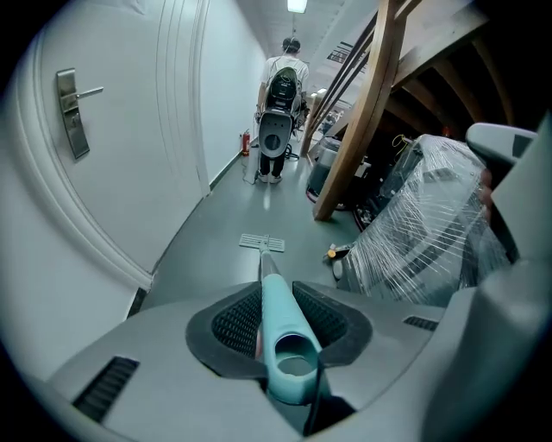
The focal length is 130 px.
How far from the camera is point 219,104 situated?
1230 millimetres

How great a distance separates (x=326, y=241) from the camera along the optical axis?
132.6cm

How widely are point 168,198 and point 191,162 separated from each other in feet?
1.43

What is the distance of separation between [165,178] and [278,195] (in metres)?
1.32

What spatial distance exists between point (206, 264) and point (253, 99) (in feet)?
11.29

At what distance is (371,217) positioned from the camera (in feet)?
4.69

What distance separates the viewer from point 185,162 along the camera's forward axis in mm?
998

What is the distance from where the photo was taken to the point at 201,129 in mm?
1018

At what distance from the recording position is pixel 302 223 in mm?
1465

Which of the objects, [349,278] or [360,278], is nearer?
[360,278]

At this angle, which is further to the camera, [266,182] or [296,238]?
[266,182]

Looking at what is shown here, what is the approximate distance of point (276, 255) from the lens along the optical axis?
3.707ft

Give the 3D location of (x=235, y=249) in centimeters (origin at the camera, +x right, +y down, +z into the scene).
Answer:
(-36.0, 25.8, 110.3)

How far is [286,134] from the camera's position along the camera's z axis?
1.38 meters

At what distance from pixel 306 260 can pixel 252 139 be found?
3459 millimetres

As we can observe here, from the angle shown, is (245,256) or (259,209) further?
(259,209)

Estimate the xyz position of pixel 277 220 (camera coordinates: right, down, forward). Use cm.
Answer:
(1.5, 0.9, 143.6)
